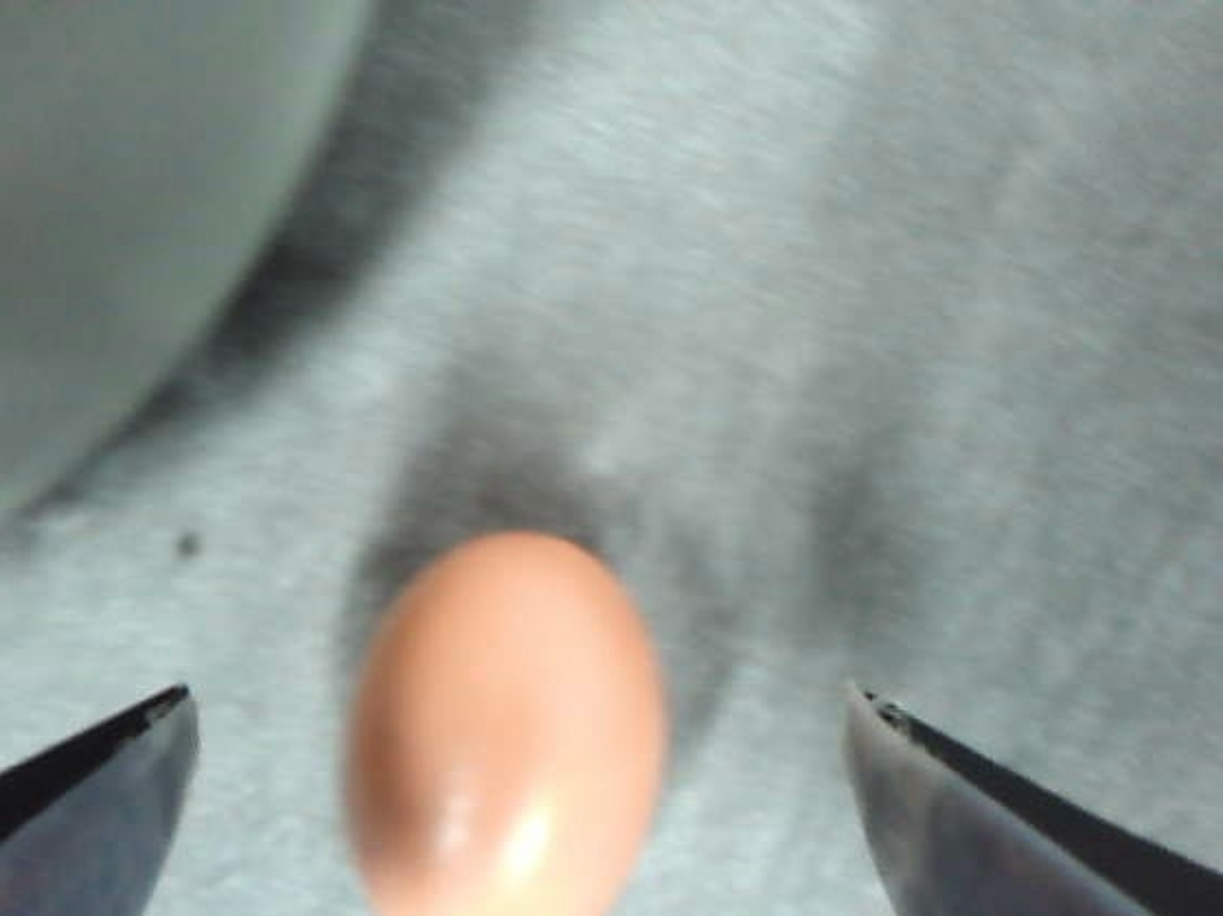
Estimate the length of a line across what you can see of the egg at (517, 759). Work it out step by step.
Physical size ≈ 4.2 cm
Opposite edges: (348, 726), (658, 788)
Size in the image = √((658 - 348)² + (788 - 726)²) = 316 px
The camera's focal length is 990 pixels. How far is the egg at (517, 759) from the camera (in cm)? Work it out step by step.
Distance from the camera = focal length × physical size / size in the image = 990 × 4.2 / 316 = 13.2 cm
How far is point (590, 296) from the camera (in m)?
0.15
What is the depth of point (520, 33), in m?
0.16
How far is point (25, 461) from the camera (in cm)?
12.8
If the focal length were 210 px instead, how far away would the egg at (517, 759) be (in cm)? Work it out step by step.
Distance from the camera = focal length × physical size / size in the image = 210 × 4.2 / 316 = 2.8 cm
